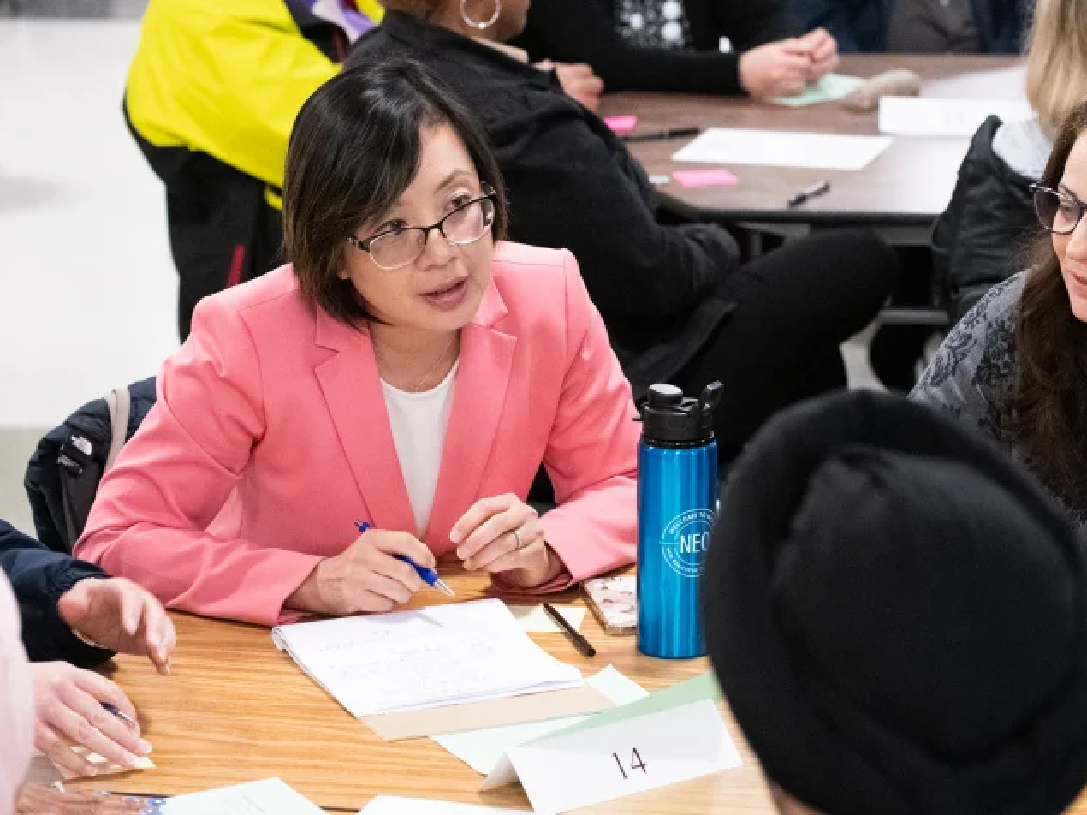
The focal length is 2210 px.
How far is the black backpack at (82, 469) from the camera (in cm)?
282.8
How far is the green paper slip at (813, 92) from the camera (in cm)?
493.4
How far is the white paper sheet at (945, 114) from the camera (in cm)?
469.1
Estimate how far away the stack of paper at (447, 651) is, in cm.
237.7
